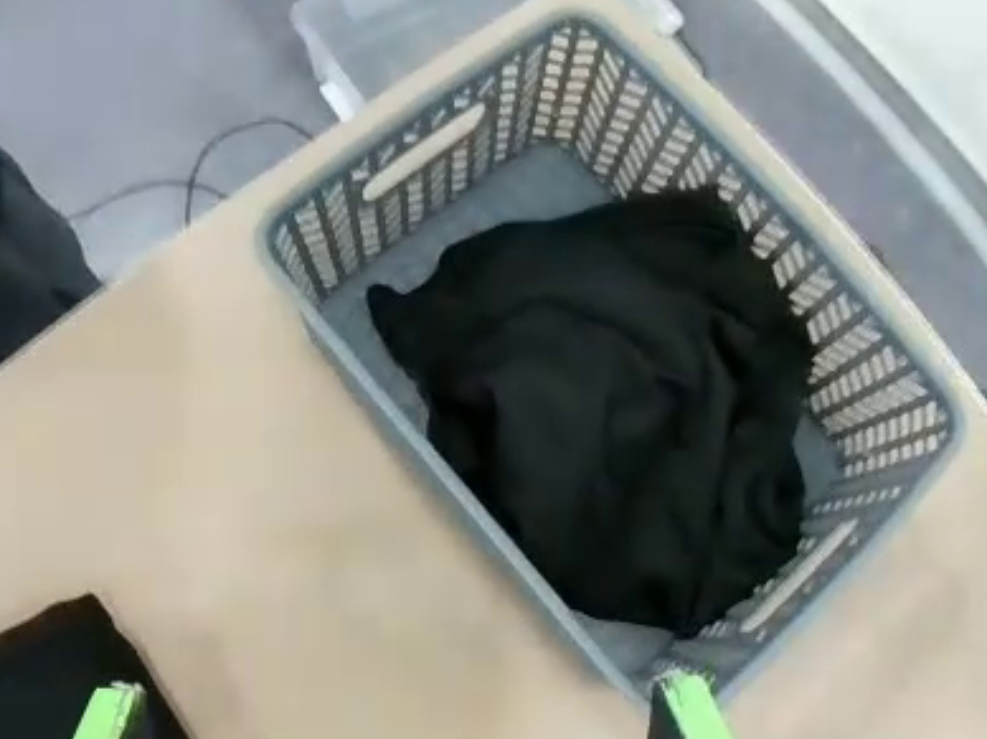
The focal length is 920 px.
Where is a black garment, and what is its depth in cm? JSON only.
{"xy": [610, 361], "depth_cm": 44.0}
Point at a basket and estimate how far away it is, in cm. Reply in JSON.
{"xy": [574, 113], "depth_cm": 52.0}
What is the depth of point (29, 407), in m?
0.526
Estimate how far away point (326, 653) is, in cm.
49.0
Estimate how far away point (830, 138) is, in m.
1.561
